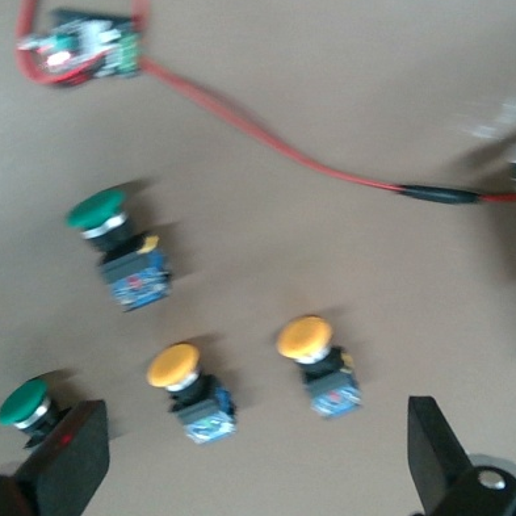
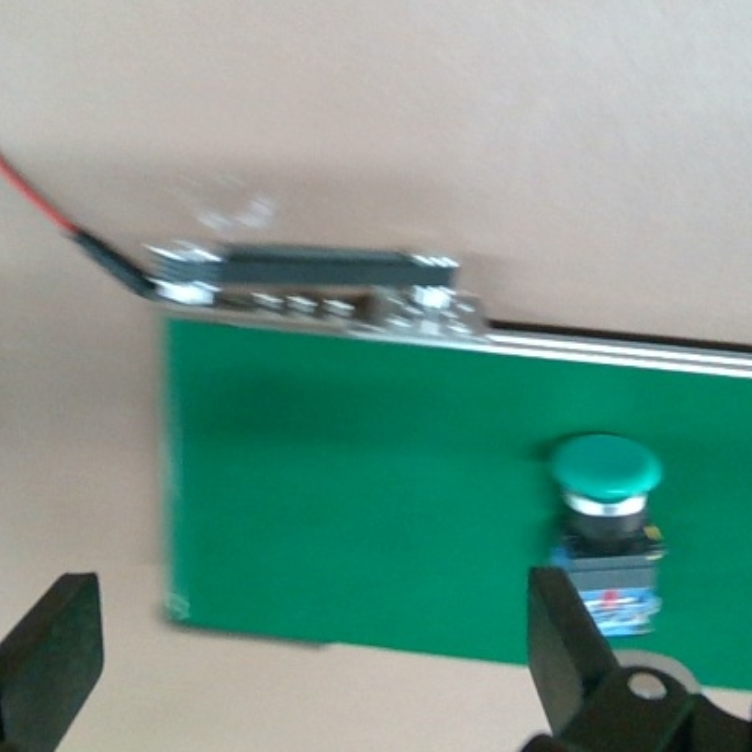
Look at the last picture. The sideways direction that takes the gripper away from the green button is left.
